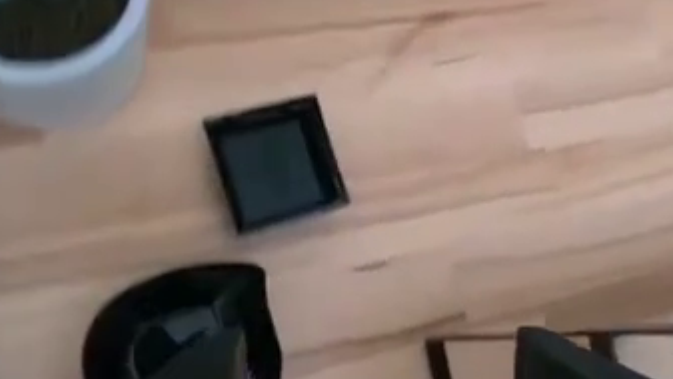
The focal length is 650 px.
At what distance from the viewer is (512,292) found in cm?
37.7

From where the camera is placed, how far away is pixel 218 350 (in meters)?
0.092

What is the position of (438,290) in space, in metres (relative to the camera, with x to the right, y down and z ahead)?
(0.057, 0.057, 0.363)

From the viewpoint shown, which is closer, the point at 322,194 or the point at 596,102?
the point at 322,194

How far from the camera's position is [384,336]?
0.347 metres

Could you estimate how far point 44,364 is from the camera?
29.5cm

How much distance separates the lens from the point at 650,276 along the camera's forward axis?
0.410 m

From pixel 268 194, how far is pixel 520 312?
0.164 metres

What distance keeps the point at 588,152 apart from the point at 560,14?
91 millimetres

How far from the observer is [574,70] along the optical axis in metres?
0.423

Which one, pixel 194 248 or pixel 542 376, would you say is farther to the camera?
pixel 194 248

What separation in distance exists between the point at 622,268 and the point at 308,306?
0.206 m

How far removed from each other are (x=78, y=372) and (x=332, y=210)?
0.148 meters

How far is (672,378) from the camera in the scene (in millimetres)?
212

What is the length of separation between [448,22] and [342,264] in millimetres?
163

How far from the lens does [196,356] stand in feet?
0.297

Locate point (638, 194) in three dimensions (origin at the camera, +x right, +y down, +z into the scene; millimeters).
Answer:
(194, 4, 420)

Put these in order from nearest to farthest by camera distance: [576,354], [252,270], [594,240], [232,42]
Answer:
[576,354] < [252,270] < [232,42] < [594,240]

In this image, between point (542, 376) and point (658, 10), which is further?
point (658, 10)

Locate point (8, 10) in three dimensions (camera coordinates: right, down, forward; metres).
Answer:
(-0.127, -0.069, 0.254)

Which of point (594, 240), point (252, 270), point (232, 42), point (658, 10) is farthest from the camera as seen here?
point (658, 10)

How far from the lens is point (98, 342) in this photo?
0.288 m

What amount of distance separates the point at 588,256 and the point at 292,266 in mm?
188
